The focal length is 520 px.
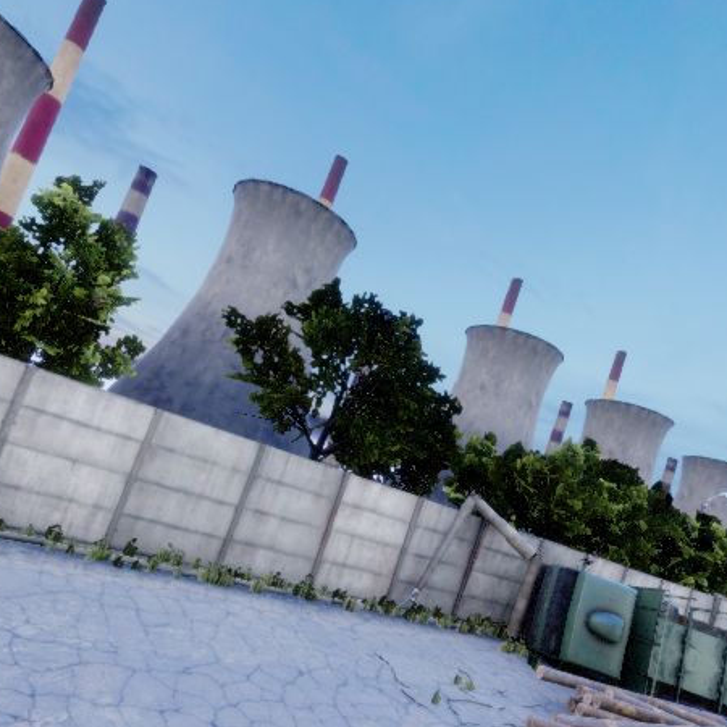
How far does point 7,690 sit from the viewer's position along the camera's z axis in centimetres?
642

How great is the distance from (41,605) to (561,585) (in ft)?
47.8

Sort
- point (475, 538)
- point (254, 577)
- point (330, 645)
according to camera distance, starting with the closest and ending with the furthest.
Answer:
point (330, 645) < point (254, 577) < point (475, 538)

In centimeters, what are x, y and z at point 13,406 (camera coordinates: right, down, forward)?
(-801, 108, 1229)

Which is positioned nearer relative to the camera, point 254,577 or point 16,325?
point 16,325

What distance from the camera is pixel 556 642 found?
1569 centimetres

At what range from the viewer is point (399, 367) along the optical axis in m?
17.3

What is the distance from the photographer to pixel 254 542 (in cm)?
1464

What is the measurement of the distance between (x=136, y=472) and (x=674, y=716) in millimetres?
14905

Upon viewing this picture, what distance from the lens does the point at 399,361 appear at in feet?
57.1

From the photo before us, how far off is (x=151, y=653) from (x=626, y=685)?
14.4 m

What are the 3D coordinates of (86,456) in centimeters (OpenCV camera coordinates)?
(-678, 237, 1290)

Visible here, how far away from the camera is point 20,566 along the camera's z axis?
10295 mm

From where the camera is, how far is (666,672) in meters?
16.0

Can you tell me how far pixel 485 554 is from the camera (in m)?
18.0

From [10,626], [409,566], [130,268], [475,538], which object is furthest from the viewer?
[475,538]

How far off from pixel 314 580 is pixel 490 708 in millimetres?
6539

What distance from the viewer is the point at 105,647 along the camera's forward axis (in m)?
8.23

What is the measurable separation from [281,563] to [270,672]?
5881 millimetres

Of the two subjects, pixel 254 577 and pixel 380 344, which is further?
pixel 380 344

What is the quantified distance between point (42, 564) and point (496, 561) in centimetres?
1418

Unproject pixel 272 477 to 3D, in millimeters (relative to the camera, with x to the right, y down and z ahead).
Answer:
(-2644, 3416, 15011)
